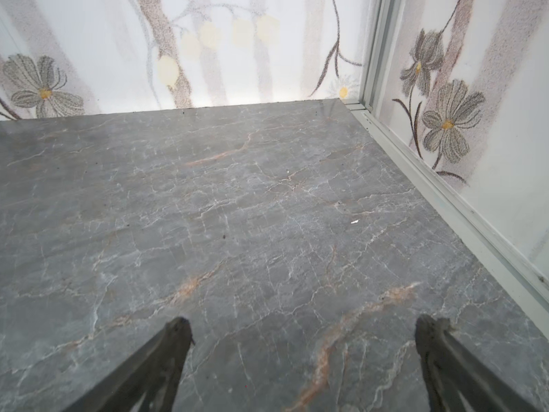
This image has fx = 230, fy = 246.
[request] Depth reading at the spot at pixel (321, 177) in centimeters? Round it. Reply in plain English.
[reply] Looks like 28cm.
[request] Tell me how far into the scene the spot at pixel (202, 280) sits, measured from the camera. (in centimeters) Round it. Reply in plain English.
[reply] I'd say 20cm.
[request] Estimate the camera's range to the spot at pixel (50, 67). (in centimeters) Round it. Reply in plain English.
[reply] 42cm.
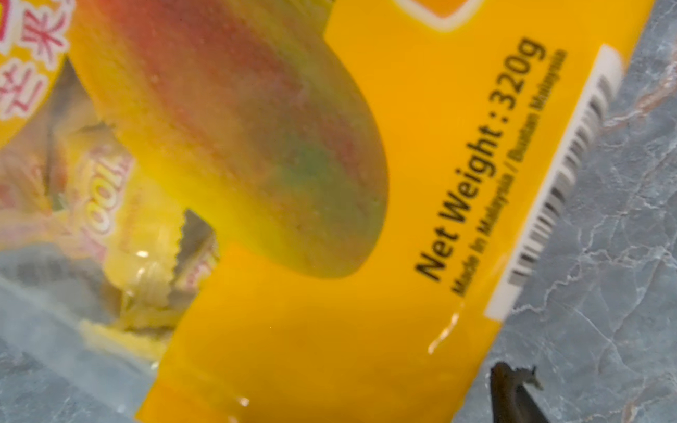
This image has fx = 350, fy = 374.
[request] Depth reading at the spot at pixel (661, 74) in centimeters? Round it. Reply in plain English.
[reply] Looks like 10cm.
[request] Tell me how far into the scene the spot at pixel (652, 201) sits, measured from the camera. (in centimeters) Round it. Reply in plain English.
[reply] I'd say 11cm.
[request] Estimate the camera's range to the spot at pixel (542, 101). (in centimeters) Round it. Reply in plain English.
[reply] 5cm.
